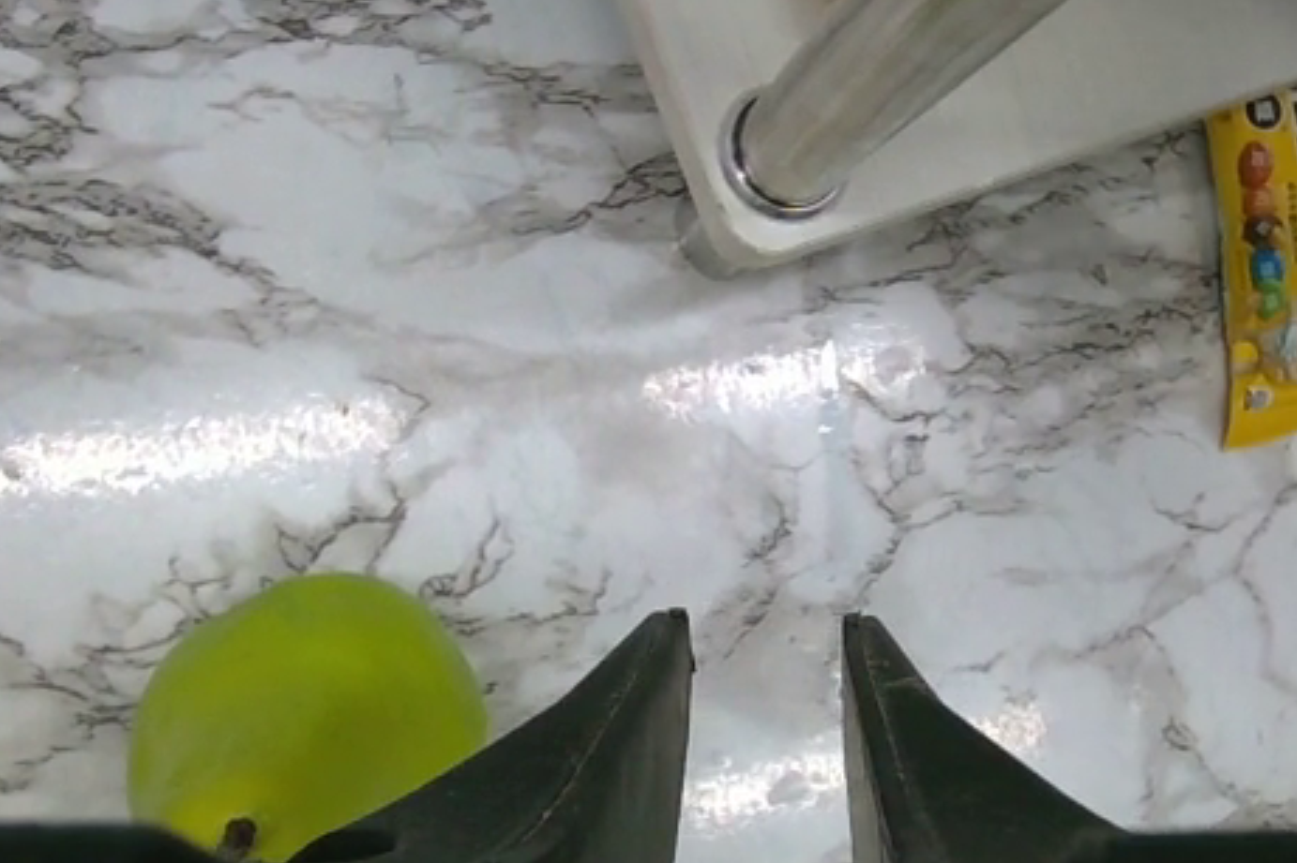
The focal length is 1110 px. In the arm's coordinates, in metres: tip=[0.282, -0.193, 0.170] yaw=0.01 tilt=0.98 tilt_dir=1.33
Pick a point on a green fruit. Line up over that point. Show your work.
Green fruit: pixel (310, 704)
Spot straight below the gripper: (587, 609)
Offset right in the picture ≈ -0.063 m
Offset up in the picture ≈ -0.016 m
Picture right, in the arm's axes = (cos(yaw), sin(yaw)) = (cos(0.01), sin(0.01)) = (1.000, 0.010)
Picture up, in the arm's axes = (-sin(yaw), cos(yaw)) = (-0.010, 1.000)
Move = offset right × picture right + offset up × picture up = -0.063 × (1.000, 0.010) + (-0.016) × (-0.010, 1.000) = (-0.063, -0.017) m
New position = tip + move = (0.282, -0.193) + (-0.063, -0.017) = (0.219, -0.210) m
Length of the move = √((-0.063)² + (-0.017)²) = 0.065 m
Already lined up (within 0.02 m)? 0.065 ≥ 0.02, so no
